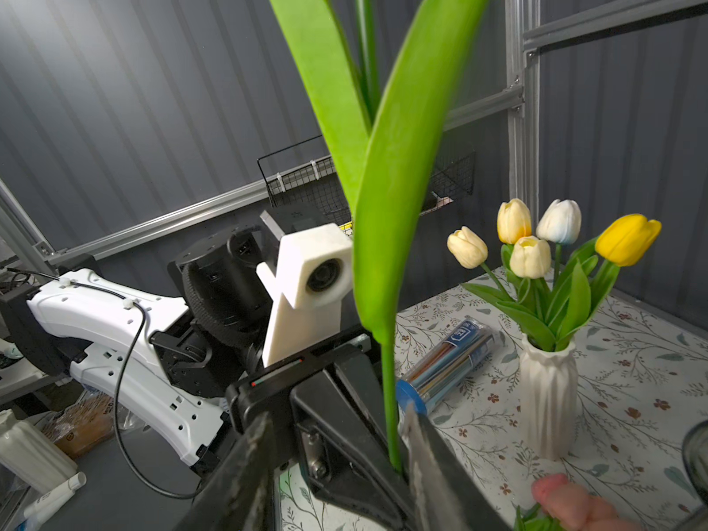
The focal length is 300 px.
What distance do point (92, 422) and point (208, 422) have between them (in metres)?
0.458

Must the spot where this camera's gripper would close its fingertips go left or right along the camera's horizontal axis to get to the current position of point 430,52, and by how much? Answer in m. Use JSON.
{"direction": "right", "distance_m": 0.018}

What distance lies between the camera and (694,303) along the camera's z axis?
1.688 feet

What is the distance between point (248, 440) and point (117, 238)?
0.629m

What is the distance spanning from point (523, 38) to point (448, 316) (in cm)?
54.9

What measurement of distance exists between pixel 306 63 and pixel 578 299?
1.095 ft

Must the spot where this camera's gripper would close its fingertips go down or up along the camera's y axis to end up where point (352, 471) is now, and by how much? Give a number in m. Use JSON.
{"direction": "down", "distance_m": 0.044}

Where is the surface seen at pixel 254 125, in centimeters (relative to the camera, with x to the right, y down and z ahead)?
(-18.9, -24.6, 55.1)

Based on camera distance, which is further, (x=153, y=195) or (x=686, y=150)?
(x=153, y=195)

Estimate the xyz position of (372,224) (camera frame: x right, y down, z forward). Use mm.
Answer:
(5, -11, 81)

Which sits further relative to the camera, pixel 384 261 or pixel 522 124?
pixel 522 124

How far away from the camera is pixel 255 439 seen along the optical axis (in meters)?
0.081

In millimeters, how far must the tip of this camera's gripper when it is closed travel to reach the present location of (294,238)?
69

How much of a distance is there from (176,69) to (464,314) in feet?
2.340

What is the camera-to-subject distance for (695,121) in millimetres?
421

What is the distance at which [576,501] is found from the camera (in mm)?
325

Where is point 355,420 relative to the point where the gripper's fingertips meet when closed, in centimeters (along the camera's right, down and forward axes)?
(0.3, 1.6, 3.9)

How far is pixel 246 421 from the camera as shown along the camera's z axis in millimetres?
141

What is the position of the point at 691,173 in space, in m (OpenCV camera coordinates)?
(0.490, -0.124, 0.446)

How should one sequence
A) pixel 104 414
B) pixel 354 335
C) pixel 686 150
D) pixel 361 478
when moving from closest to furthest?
pixel 361 478
pixel 354 335
pixel 686 150
pixel 104 414

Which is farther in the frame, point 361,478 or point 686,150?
point 686,150

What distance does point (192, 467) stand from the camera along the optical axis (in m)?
0.376

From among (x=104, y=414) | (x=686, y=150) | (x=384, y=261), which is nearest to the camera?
(x=384, y=261)

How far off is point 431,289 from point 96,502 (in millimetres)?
805

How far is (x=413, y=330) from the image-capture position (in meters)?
0.685

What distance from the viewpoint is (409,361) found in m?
0.615

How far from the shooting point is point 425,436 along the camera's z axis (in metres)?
0.082
